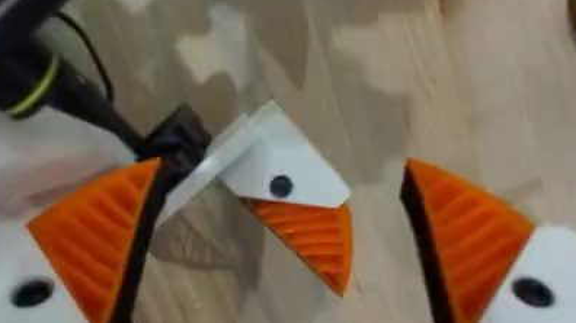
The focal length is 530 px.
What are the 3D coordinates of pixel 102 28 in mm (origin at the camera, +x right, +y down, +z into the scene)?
(-137, -99, 386)

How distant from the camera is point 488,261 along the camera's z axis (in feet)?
0.422

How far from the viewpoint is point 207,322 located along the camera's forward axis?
45.1 centimetres

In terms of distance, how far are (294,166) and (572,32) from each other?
0.271 meters

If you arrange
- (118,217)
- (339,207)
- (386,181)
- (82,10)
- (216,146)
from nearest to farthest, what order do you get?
(118,217) → (216,146) → (339,207) → (82,10) → (386,181)

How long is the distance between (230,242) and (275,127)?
0.715ft

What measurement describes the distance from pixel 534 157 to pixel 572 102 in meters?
0.049

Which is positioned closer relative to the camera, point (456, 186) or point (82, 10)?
point (456, 186)

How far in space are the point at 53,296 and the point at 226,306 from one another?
0.345 metres

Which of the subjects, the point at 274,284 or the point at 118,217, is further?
the point at 274,284

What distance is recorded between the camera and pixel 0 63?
0.120m

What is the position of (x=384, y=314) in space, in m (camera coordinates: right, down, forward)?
(0.080, 0.128, 0.451)

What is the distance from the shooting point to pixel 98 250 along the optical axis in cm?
13.0

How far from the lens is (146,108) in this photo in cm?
40.1

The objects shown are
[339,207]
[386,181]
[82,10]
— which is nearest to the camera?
[339,207]

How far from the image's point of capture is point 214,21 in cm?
38.6

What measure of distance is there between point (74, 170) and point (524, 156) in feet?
1.111

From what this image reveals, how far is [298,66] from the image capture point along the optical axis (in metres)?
0.395

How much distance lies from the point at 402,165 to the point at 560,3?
0.161m

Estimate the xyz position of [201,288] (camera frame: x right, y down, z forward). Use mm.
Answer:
(-72, 105, 442)

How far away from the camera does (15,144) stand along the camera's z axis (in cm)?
17.1

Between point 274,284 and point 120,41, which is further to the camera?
point 274,284

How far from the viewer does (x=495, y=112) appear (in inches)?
15.99
